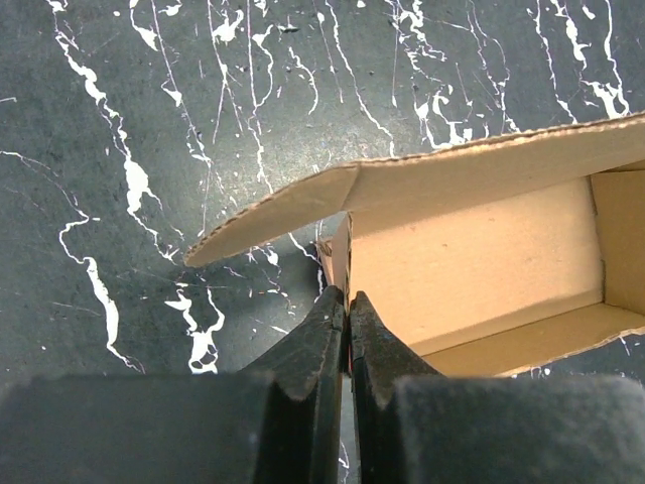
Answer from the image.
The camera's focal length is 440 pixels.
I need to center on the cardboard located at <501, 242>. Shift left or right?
right
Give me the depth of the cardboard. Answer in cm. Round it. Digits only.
27
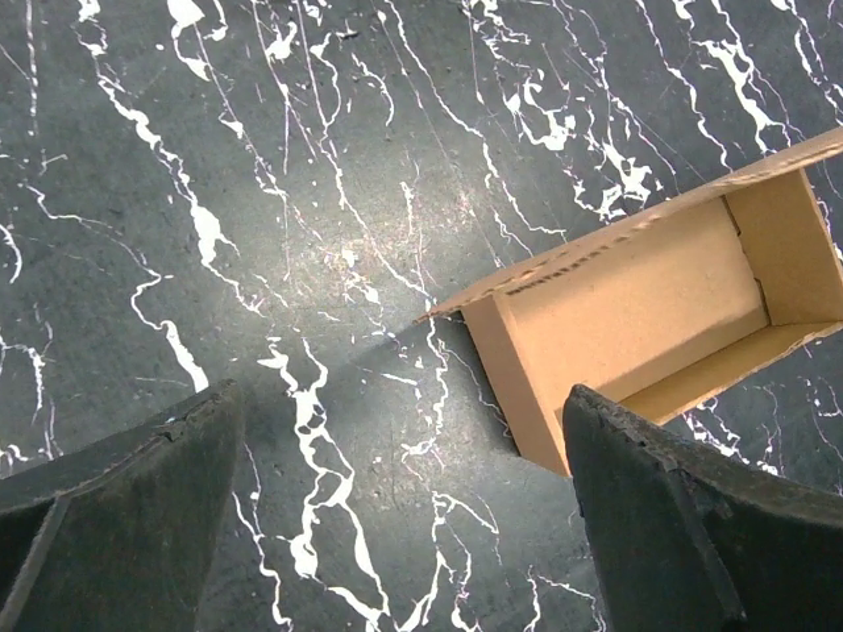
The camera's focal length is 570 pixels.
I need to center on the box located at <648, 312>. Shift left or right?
right
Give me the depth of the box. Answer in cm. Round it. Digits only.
32
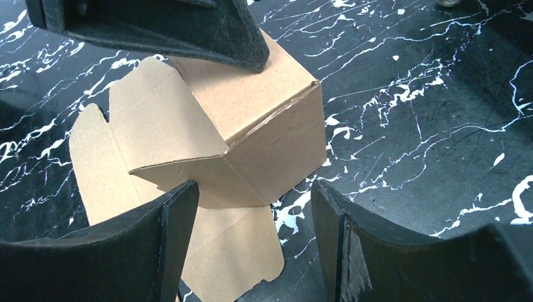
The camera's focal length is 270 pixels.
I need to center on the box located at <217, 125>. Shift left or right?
left
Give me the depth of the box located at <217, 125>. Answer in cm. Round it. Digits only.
12
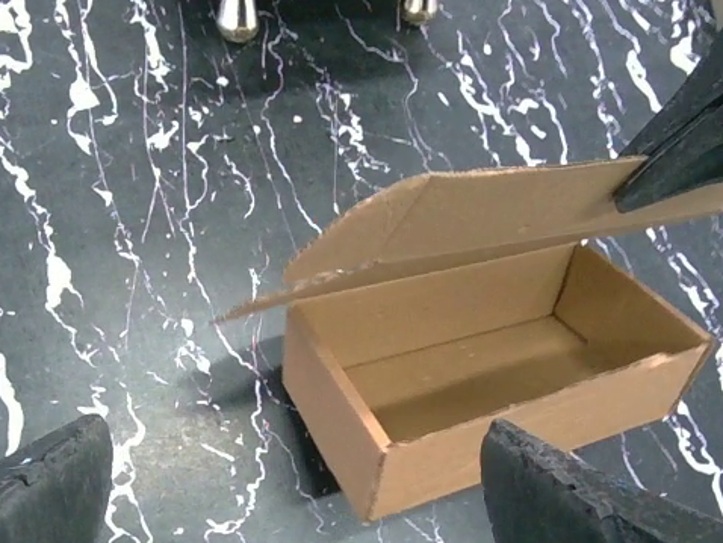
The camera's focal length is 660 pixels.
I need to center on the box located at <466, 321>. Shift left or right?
right
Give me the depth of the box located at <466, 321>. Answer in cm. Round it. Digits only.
36
